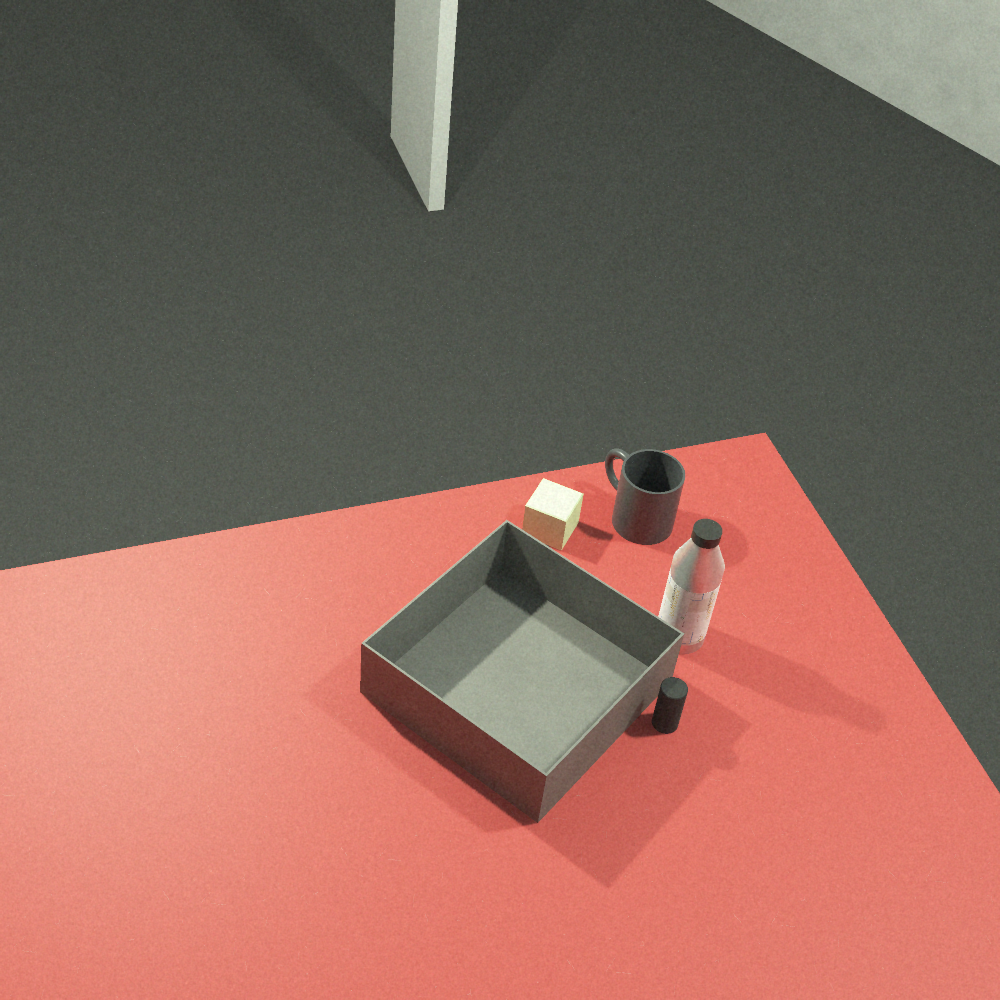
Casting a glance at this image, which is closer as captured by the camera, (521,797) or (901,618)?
(521,797)

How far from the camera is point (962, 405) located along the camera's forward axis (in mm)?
3095

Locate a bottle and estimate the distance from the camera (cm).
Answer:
[694,584], 153.2 cm

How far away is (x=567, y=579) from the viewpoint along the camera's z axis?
1.602 metres

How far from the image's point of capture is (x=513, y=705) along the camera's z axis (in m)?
1.543

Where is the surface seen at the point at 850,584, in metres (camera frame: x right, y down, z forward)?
(0.400, 0.096, 1.705)

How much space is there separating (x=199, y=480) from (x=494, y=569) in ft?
4.068

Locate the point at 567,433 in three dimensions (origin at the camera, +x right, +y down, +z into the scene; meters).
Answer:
(0.133, -0.131, 2.935)

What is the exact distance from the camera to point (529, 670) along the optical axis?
1.576 m

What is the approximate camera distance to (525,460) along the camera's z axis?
2.872 meters

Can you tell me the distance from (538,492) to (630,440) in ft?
4.146

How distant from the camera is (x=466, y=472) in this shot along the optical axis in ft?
9.303

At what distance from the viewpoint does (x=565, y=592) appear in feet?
5.305

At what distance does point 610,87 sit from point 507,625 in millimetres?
2569

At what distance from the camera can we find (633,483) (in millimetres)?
1743

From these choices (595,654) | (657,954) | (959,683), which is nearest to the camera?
(657,954)

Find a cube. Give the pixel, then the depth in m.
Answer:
(552, 513), 1.674 m

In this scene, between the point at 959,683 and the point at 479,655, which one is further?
the point at 959,683

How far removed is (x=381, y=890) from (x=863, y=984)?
0.448 meters
